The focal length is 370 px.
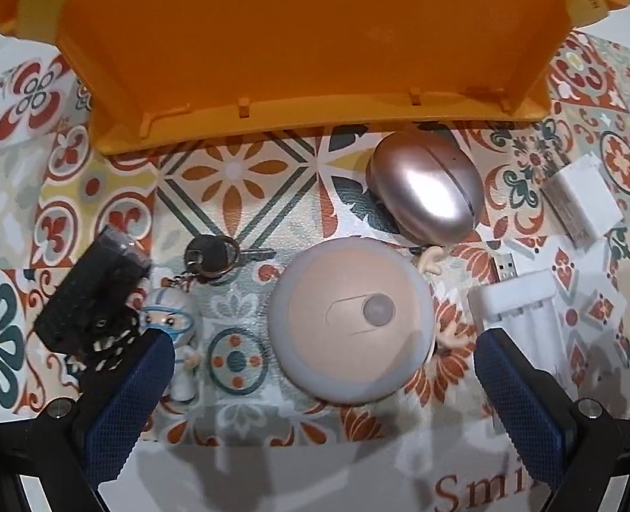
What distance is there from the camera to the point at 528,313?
16.4 centimetres

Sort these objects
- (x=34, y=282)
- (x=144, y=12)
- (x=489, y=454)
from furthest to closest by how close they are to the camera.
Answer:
(x=34, y=282)
(x=489, y=454)
(x=144, y=12)

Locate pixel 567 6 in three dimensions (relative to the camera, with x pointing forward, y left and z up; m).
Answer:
(0.098, -0.105, 0.101)

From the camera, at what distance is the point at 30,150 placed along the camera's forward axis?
0.655 ft

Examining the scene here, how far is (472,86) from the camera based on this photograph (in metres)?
0.181

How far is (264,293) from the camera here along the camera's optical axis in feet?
0.576

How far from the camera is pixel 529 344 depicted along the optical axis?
0.160 metres

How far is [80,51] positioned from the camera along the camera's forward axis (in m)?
0.110

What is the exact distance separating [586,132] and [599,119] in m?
0.027

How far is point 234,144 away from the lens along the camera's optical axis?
197 mm

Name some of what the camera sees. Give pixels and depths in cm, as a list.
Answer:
- figurine keychain (210, 255): 17.3 cm
- white adapter block (582, 204): 16.4 cm
- peach round gadget (351, 322): 13.9 cm
- rose-gold egg-shaped case (424, 192): 16.0 cm
- white battery charger (525, 306): 16.5 cm

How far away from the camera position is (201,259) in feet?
0.565

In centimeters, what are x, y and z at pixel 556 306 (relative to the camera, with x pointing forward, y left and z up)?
(17.2, -13.5, -3.1)

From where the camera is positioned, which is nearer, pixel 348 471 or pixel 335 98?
pixel 348 471

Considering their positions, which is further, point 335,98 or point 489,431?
point 335,98

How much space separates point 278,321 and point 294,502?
9.4 centimetres

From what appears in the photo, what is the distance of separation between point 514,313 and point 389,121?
121mm

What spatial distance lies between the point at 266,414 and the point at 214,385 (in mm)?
28
